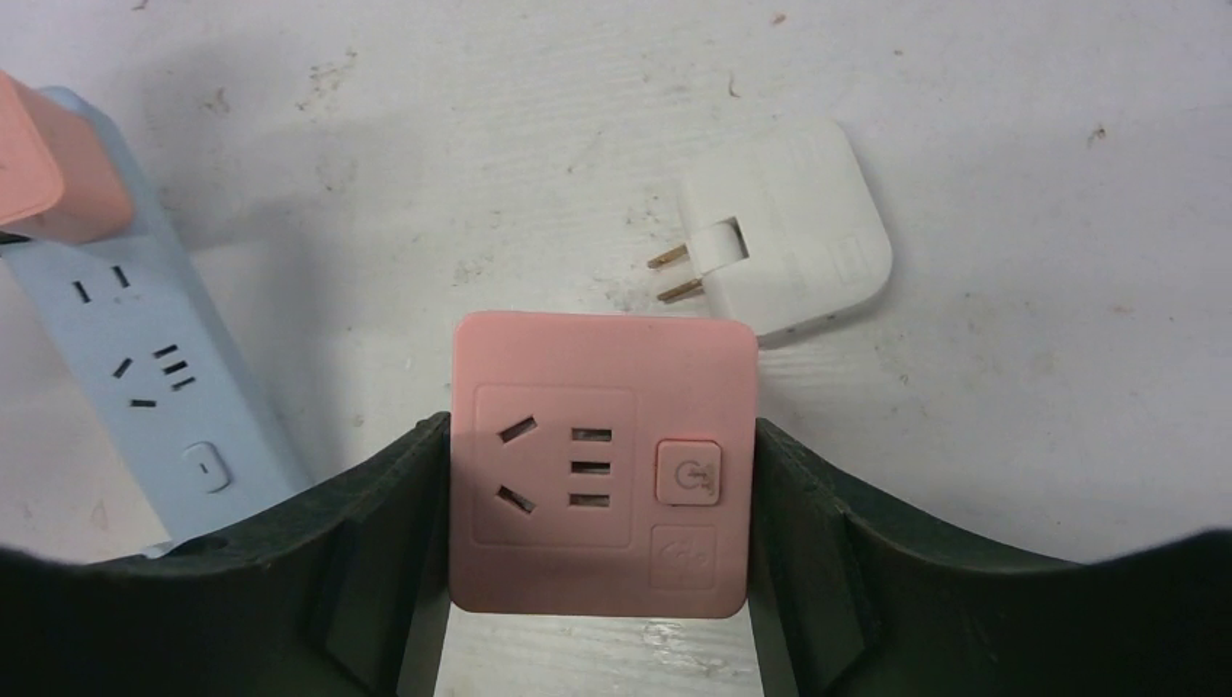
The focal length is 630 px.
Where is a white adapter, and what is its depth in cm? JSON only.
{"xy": [777, 247], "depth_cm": 19.5}
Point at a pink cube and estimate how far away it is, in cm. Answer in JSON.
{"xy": [603, 465], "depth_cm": 11.9}
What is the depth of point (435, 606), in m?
0.12
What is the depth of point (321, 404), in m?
0.26
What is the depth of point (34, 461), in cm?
31.8
